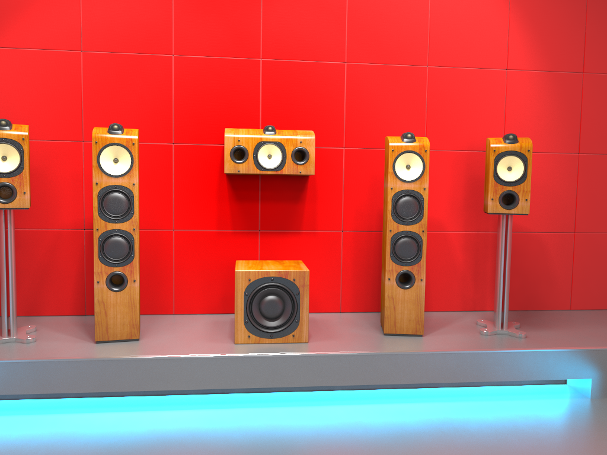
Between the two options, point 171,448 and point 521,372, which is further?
point 521,372

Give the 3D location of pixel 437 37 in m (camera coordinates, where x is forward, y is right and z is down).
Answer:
(3.15, 0.81, -1.14)

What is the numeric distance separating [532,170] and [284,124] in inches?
62.1

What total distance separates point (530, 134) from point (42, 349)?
2.96 m

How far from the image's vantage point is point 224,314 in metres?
3.12

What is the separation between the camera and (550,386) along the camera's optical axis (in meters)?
2.73

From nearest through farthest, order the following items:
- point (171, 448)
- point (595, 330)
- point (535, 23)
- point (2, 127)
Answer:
1. point (171, 448)
2. point (2, 127)
3. point (595, 330)
4. point (535, 23)

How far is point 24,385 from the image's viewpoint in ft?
7.44

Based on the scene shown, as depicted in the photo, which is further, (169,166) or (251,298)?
(169,166)

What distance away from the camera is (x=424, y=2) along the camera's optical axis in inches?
123

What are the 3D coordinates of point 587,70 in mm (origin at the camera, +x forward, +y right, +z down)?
(3275, 1771, -980)

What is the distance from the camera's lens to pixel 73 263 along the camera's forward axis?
3.02 meters

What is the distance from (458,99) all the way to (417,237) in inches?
41.1

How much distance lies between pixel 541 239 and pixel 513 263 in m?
0.24

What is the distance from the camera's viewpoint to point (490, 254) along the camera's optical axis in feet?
10.8

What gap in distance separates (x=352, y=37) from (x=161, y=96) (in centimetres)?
116

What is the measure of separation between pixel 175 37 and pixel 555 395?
278 centimetres

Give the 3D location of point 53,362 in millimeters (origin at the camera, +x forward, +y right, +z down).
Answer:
(2272, -1082, 585)

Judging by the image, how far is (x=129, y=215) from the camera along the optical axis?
8.22ft

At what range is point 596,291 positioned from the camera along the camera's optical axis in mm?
3394

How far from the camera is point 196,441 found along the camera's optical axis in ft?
6.82

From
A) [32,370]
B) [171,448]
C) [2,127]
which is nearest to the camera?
[171,448]

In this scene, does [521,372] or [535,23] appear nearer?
[521,372]
